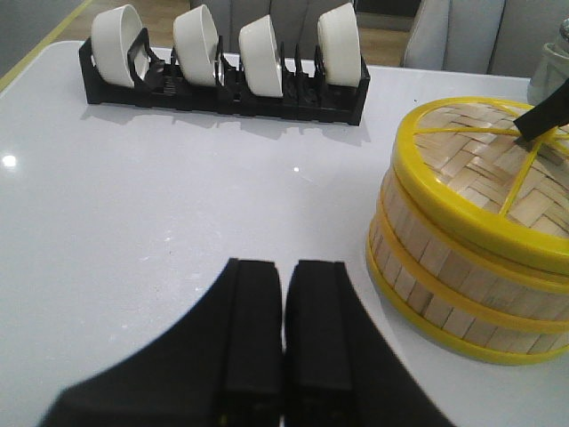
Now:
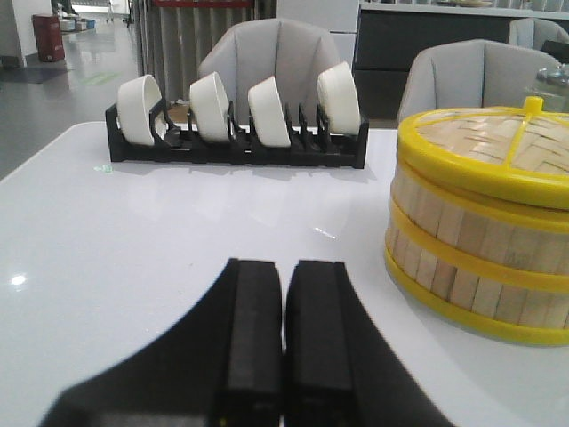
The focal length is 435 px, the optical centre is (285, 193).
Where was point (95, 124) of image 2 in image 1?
[69, 46]
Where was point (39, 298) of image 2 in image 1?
[17, 291]
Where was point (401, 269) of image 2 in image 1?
[381, 273]
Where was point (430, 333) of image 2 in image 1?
[400, 347]
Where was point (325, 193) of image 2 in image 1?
[315, 158]
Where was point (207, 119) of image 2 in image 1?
[193, 63]
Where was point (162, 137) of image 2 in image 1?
[142, 77]
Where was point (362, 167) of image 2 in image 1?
[357, 124]
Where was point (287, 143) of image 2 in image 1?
[279, 94]
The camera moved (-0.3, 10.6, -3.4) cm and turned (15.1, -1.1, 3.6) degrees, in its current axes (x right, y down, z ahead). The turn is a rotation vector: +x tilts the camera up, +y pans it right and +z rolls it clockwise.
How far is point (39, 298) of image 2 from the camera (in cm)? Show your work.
Same point in image 1: (17, 291)
Lens distortion: small
Without the rotation = (17, 291) rotated by (-15.1, 1.1, -3.6) degrees = (11, 439)
Shift in y = 439 - 298 = 141 px
Pixels from centre = 439 - 193 = 246 px
Depth = (focal length * move down - pixels from centre * move ahead) / shift = (435 * 10.6 - 246 * (-3.4)) / 141 = (4611 - (-836.4)) / 141 = 5447.4 / 141 = 38.6 cm
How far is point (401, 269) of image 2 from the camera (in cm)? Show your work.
Same point in image 1: (381, 273)
Lens distortion: small
Without the rotation = (381, 273) rotated by (-15.1, 1.1, -3.6) degrees = (408, 394)
Shift in y = 394 - 269 = 125 px
Pixels from centre = 394 - 193 = 201 px
Depth = (focal length * move down - pixels from centre * move ahead) / shift = (435 * 10.6 - 201 * (-3.4)) / 125 = (4611 - (-683.4)) / 125 = 5294.4 / 125 = 42.4 cm
